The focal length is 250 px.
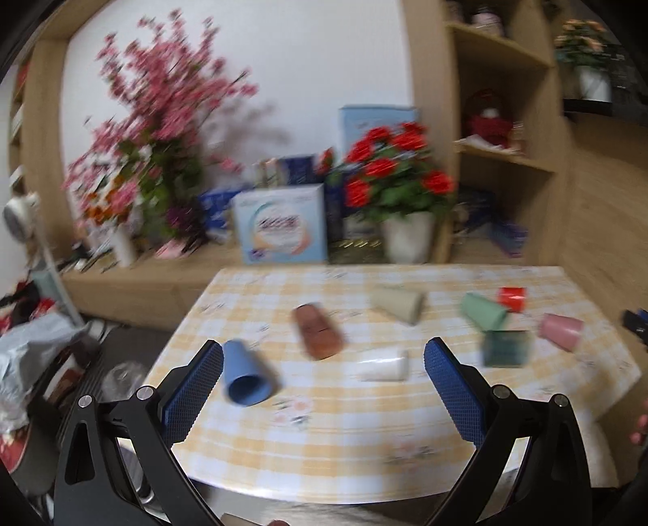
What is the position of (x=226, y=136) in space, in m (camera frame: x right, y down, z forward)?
(-0.403, -0.552, 0.884)

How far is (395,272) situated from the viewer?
0.671 meters

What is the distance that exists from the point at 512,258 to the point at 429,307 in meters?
0.542

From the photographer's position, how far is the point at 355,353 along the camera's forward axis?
0.431 metres

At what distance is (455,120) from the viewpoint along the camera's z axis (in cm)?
47.8

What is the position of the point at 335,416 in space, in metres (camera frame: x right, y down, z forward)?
(0.020, 0.217, 0.321)

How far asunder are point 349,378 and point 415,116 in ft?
2.758

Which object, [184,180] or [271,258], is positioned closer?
[271,258]

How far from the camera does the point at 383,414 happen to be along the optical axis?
0.314 metres

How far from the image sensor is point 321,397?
351 mm

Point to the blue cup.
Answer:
(245,378)

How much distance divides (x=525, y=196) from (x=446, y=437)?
88.4 cm

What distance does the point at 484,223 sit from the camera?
87.6 centimetres

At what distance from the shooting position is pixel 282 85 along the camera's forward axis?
769mm

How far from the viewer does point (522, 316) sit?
17.79 inches

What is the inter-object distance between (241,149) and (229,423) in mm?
965

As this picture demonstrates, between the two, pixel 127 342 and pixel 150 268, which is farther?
pixel 150 268
